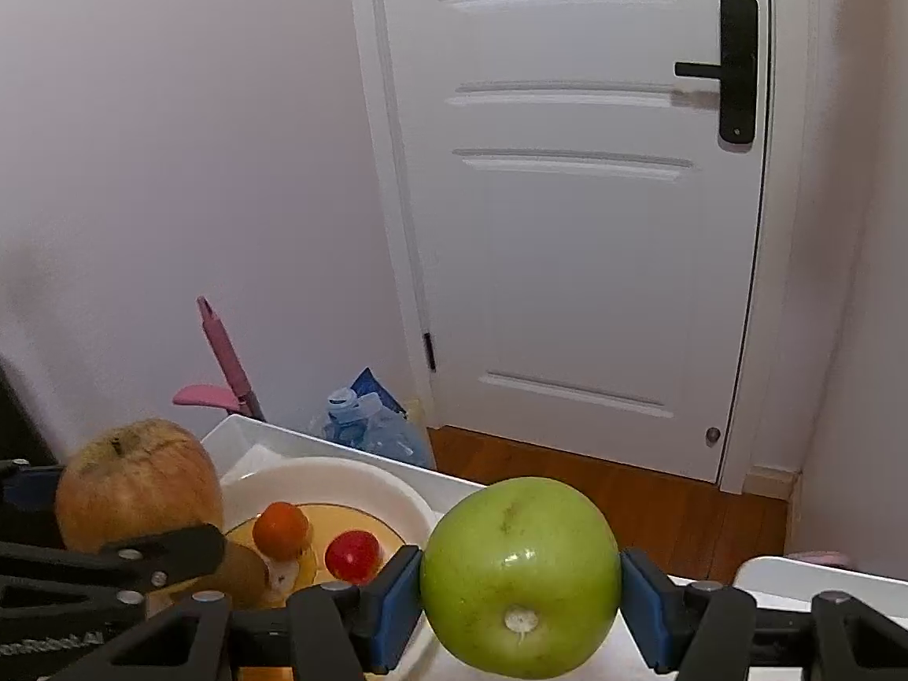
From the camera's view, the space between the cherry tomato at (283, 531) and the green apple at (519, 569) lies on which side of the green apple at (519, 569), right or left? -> left
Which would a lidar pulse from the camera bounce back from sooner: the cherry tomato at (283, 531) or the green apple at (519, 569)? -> the green apple
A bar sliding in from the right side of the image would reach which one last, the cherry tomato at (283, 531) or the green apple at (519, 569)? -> the cherry tomato
